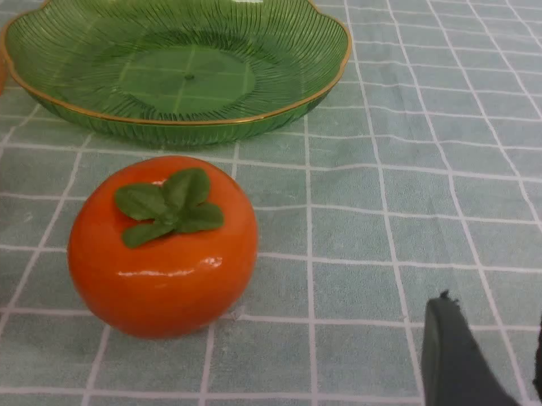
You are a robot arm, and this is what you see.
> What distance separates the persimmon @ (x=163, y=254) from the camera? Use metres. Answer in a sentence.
The persimmon @ (x=163, y=254) lies at roughly 0.207 metres from the camera.
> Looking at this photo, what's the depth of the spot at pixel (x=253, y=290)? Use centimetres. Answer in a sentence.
In this image, the depth of the spot at pixel (x=253, y=290) is roughly 26.4 centimetres.
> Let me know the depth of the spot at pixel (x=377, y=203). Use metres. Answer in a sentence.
The distance between the lens and the spot at pixel (x=377, y=203) is 0.314 metres.
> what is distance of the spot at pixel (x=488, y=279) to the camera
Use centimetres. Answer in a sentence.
Along the camera's viewing axis, the spot at pixel (x=488, y=279) is 27.5 centimetres out.
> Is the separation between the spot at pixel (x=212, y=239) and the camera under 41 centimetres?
Yes.
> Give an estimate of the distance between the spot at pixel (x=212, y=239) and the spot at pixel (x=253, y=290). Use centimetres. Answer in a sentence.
The spot at pixel (x=212, y=239) and the spot at pixel (x=253, y=290) are 6.1 centimetres apart.
